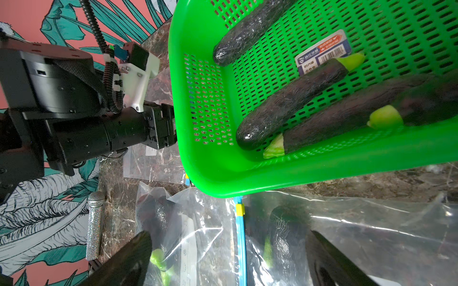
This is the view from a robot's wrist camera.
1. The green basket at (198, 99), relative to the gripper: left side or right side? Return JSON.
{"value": "left"}
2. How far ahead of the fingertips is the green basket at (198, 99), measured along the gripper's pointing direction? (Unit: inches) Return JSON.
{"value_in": 6.7}
